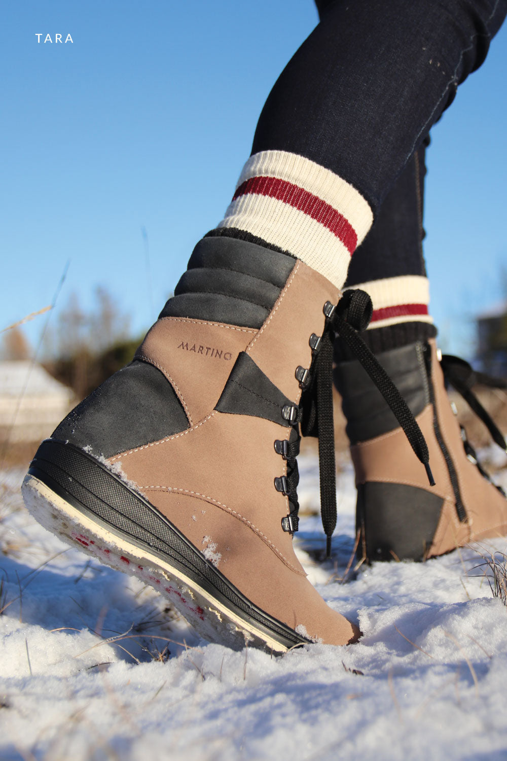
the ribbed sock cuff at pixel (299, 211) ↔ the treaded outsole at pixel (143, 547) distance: 244 millimetres
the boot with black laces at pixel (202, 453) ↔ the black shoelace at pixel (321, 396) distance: 108 millimetres
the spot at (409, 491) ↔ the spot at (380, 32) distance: 367 millimetres
